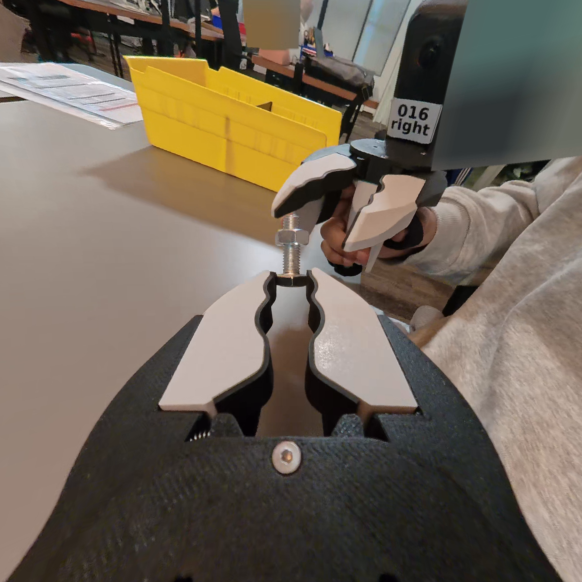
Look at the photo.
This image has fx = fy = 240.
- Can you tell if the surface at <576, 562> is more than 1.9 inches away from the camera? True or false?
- True.
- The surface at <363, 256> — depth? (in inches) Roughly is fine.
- 9 inches.
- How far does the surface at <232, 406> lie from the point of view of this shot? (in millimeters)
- 67 millimeters.
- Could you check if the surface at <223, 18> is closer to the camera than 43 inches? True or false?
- False.
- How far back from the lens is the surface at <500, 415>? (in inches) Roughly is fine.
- 7 inches.
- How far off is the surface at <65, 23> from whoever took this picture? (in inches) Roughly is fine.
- 63 inches.
